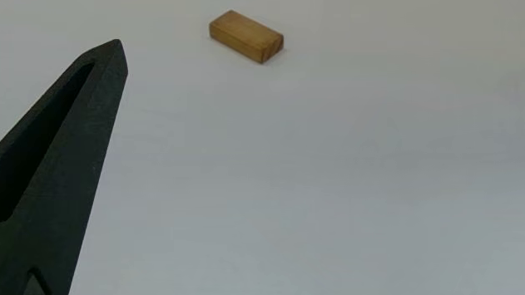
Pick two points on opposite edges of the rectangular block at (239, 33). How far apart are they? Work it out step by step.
Real size ≈ 6.0 cm
Opposite edges: (213, 20), (277, 52)
Apparent size = √((277 - 213)² + (52 - 20)²) = 72 px
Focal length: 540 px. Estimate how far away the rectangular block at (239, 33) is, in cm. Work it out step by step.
Depth = focal length × real size / apparent size = 540 × 6.0 / 72 = 45.0 cm
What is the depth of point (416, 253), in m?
0.31
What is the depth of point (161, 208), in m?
0.33
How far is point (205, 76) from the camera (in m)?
0.43
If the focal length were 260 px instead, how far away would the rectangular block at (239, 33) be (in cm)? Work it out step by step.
Depth = focal length × real size / apparent size = 260 × 6.0 / 72 = 21.7 cm
